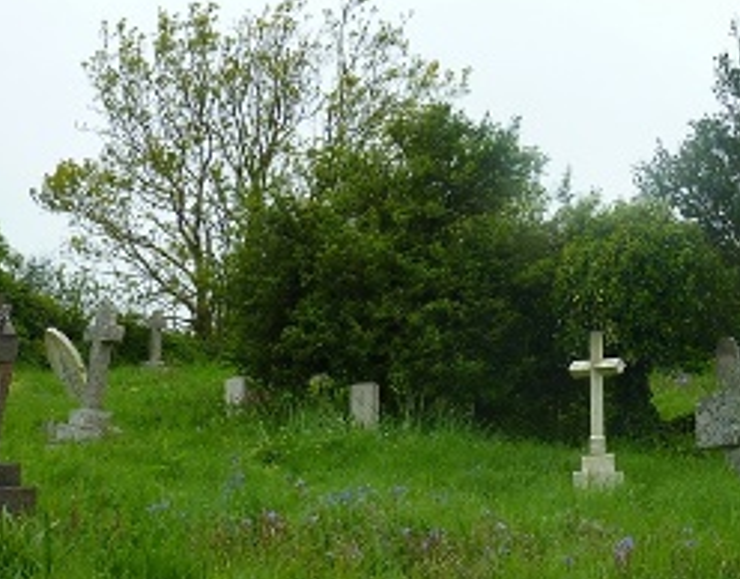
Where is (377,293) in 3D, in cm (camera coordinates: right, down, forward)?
(12, 6, 1910)

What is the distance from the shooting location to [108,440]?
16.8m

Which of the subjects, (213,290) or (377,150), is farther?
(213,290)

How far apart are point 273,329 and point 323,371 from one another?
0.96 m

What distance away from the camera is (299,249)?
19.6 metres

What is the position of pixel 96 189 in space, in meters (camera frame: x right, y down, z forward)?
(-5.72, -2.10, 31.13)

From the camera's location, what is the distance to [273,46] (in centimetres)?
3186

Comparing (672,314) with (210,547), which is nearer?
(210,547)

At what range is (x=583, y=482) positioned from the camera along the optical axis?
48.2 feet

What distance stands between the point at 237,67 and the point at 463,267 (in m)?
13.6

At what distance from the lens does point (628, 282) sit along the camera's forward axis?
1788 cm

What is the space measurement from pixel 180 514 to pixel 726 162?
46.8 ft

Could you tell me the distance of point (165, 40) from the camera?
3181cm

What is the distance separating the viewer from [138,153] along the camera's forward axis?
103 feet

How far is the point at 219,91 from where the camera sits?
103ft

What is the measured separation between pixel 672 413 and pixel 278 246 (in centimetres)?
663

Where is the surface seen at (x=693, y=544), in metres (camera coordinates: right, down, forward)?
(2.36, 1.87, 9.98)

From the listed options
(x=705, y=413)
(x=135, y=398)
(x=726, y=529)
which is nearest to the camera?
(x=705, y=413)

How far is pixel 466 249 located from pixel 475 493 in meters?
6.87

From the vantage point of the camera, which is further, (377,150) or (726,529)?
(377,150)

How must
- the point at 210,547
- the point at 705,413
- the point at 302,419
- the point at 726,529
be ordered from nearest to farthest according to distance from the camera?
the point at 705,413 → the point at 210,547 → the point at 726,529 → the point at 302,419

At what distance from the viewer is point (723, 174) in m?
22.1

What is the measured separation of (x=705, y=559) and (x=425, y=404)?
30.7 ft
